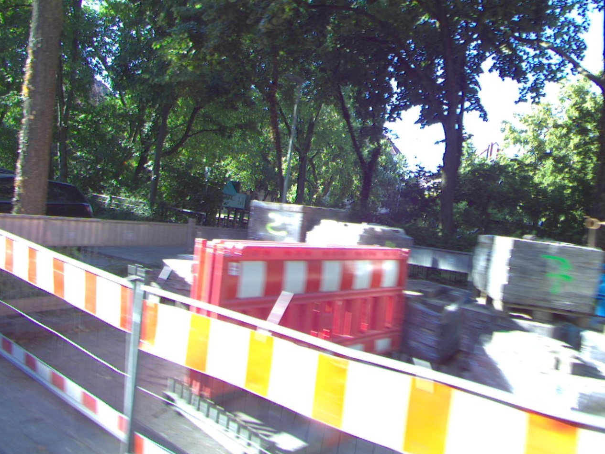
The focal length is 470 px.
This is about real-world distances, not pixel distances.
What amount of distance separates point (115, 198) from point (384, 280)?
65.1ft

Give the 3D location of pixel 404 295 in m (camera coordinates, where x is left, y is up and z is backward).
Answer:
(-1.01, -0.66, -4.61)

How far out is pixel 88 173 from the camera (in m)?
23.0

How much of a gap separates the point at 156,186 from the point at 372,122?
26.7 feet

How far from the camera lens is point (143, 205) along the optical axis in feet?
66.2

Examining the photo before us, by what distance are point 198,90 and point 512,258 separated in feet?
46.4

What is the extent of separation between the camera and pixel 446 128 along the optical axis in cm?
1132

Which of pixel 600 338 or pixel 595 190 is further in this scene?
pixel 595 190

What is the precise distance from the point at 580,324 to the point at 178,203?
16.3 metres

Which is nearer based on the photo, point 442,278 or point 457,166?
point 442,278

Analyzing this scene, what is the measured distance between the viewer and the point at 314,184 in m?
61.7

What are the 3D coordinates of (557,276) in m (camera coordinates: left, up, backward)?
(-2.28, -0.43, -3.97)

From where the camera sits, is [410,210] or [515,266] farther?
[410,210]

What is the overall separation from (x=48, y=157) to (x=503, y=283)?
5149 millimetres

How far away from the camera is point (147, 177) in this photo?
67.9ft

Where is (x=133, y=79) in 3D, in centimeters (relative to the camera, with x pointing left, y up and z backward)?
(570, 485, -1697)

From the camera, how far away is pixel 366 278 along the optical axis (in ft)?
13.9

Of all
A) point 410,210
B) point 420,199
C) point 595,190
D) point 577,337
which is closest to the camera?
point 577,337

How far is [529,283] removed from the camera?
398cm

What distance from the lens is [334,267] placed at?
3961mm

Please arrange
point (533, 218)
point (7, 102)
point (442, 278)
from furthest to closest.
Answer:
point (7, 102)
point (533, 218)
point (442, 278)

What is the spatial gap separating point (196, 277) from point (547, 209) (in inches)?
440

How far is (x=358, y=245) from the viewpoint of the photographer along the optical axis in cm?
526
